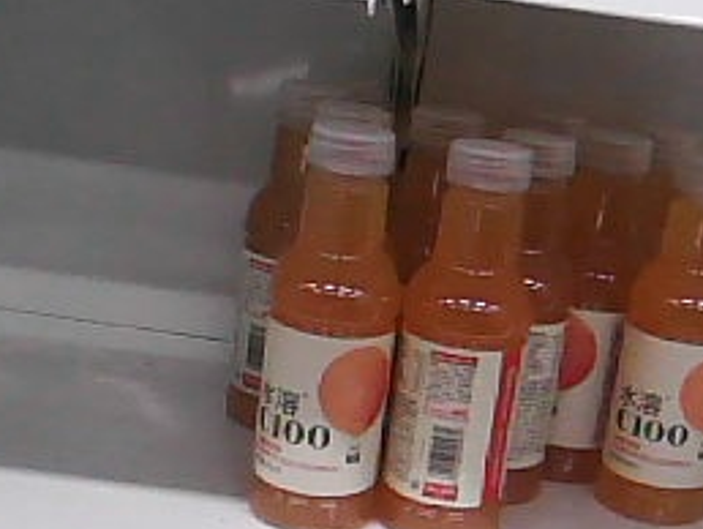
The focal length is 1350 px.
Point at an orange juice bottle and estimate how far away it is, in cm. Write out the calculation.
Pixel: (470, 320)
Endpoints: (402, 334), (521, 350)
Apparent size = sqrt((521 - 402)^2 + (350 - 334)^2) = 120 px
Actual size: about 5.8 cm
Depth = focal length * actual size / apparent size = 1350 * 5.8 / 120 = 65.2 cm
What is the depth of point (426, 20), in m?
0.804
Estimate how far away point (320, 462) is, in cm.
65.4
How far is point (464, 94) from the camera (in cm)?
82.8
